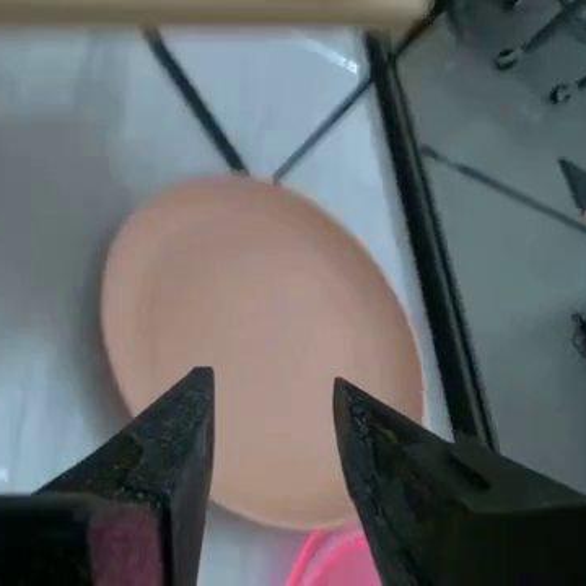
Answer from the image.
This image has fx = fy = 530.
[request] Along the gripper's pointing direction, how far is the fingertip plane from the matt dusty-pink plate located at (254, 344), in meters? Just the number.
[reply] 0.17
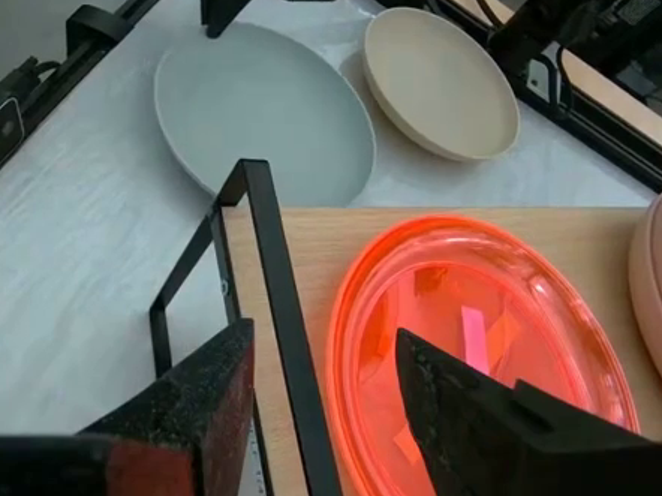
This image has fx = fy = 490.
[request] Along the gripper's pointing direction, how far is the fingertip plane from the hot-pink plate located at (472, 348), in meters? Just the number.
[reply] 0.09
